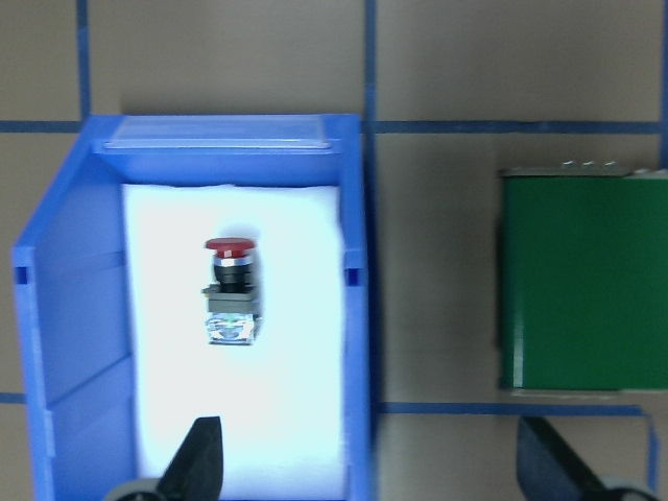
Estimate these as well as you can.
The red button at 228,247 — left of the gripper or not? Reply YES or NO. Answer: YES
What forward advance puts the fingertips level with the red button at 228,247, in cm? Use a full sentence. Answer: Projected onto the approach axis, the distance from the fingertips to the red button at 228,247 comes to 18.7 centimeters.
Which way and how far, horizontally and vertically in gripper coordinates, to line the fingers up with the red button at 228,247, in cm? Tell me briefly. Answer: It's 9.1 centimeters to the left and 4.0 centimeters up.
